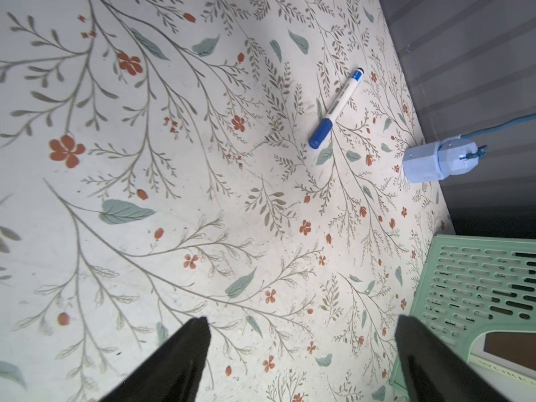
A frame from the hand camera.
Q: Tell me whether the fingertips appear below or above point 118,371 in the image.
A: above
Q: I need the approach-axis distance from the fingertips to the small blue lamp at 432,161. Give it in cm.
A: 27.8
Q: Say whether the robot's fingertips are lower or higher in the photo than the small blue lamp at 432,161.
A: lower
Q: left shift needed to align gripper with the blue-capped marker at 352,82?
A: no
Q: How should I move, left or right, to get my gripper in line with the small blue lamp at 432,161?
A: right
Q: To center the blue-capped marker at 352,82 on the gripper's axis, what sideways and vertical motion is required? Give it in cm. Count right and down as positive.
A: [7.1, -8.4]
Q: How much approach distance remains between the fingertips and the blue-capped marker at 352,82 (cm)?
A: 27.4
